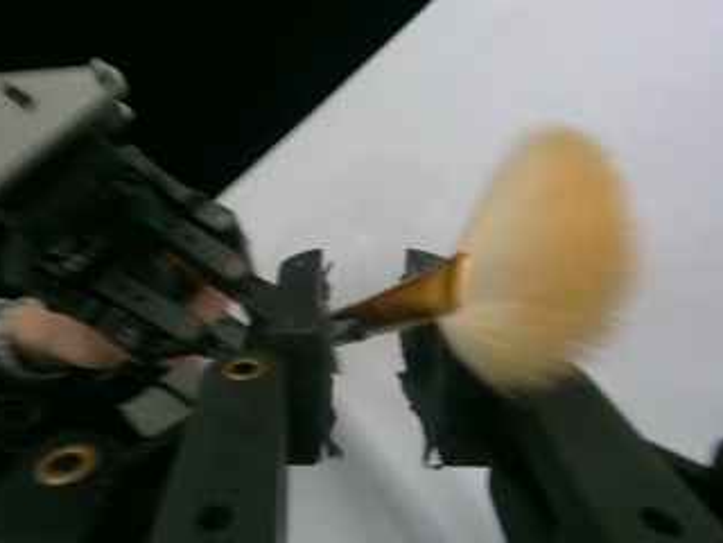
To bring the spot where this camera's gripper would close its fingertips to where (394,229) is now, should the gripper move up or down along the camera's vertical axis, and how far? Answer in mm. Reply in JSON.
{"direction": "up", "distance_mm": 33}

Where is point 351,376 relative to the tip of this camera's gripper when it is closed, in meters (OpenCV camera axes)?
(-0.005, 0.049, 0.147)

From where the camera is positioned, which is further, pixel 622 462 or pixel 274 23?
pixel 274 23

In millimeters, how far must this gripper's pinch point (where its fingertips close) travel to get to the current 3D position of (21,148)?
118

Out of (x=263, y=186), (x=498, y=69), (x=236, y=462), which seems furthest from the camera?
(x=263, y=186)

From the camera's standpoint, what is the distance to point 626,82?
282 mm

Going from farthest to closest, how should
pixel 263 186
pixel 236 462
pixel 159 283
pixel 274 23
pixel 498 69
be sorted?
pixel 274 23 > pixel 263 186 > pixel 498 69 > pixel 159 283 > pixel 236 462

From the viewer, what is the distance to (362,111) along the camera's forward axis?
0.454 meters

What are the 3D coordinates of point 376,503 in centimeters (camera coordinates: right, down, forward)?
(0.6, 9.8, 20.9)

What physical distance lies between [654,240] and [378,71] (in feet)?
1.138

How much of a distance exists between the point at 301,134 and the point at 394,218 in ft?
0.721

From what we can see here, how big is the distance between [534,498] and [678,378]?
0.468 ft

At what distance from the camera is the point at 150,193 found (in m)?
0.187

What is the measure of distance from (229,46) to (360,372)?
0.583 meters

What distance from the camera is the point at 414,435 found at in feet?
0.720

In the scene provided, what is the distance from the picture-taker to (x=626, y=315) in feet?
0.659

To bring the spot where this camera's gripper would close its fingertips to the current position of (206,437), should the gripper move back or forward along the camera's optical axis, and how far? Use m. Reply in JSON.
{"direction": "back", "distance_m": 0.053}

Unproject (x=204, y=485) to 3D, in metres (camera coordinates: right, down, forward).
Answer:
(-0.017, 0.023, 0.053)

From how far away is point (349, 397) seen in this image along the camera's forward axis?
253mm

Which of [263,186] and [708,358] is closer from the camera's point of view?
[708,358]

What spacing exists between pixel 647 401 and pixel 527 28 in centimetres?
30.4

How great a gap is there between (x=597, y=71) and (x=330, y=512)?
0.938 ft

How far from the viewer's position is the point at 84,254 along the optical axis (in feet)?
0.567

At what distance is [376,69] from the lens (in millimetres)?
496

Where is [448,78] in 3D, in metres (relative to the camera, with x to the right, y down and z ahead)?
(0.069, -0.156, 0.403)

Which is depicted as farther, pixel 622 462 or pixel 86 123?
pixel 86 123

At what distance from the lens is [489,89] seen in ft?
1.174
